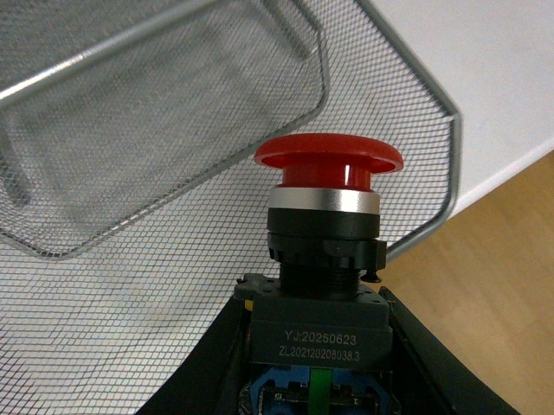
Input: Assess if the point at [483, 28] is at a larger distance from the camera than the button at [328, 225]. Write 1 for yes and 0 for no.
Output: 1
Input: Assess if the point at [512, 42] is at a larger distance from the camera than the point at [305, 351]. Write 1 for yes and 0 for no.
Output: 1
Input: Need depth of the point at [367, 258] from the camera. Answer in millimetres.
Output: About 83 mm
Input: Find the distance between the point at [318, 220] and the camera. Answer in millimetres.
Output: About 81 mm
